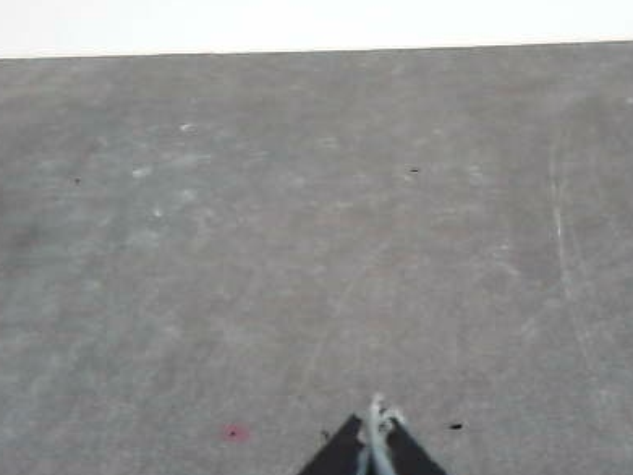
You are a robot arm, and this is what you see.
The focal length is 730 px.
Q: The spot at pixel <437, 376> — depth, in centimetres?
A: 31 centimetres, roughly.
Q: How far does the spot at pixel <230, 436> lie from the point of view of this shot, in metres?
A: I'd say 0.29 metres.
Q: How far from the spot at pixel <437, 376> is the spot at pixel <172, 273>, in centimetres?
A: ~16 centimetres
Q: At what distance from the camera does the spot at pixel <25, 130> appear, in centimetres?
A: The depth is 58 centimetres.
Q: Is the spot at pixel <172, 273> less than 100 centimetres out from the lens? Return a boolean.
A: True
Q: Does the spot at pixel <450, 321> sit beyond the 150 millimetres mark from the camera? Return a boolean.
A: True
